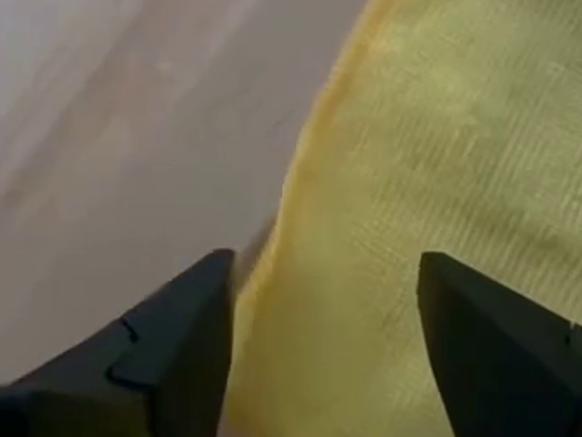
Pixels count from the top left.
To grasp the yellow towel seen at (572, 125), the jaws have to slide right.
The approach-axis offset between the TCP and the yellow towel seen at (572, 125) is 3.5cm.
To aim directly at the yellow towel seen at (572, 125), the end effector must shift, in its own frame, up.
